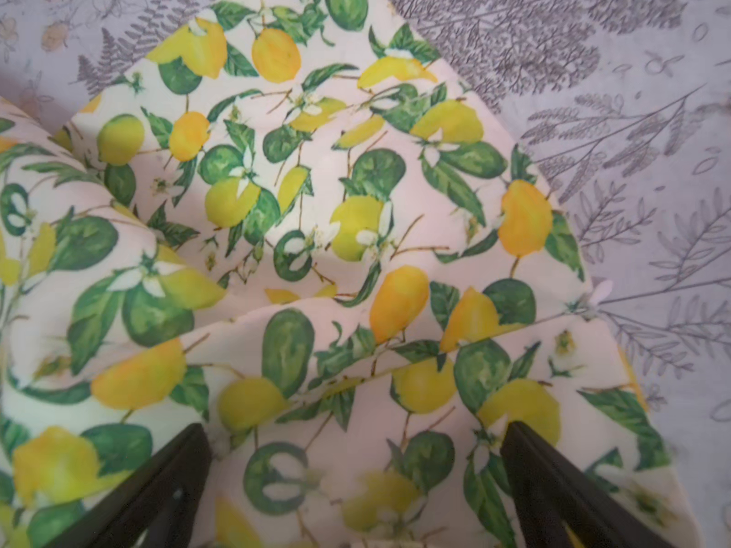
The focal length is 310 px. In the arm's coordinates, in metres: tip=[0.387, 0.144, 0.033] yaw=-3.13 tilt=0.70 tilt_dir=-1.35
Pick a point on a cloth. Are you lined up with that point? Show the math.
Cloth: pixel (356, 434)
Spot straight below the gripper: (363, 435)
Gap right in the picture ≈ -0.003 m
Gap up in the picture ≈ 0.000 m
Picture right, in the arm's axes = (cos(yaw), sin(yaw)) = (cos(-3.13), sin(-3.13)) = (-1.000, -0.012)
Picture up, in the arm's axes = (-sin(yaw), cos(yaw)) = (0.012, -1.000)
Move = gap right * picture right + gap up * picture up = -0.003 * (-1.000, -0.012) + 0.000 * (0.012, -1.000) = (0.003, 0.000) m
New position = tip + move = (0.387, 0.144) + (0.003, 0.000) = (0.390, 0.144) m
Length of the move = sqrt(0.003^2 + 0.000^2) = 0.003 m
Lined up (within 0.02 m)? 0.003 < 0.02, so yes
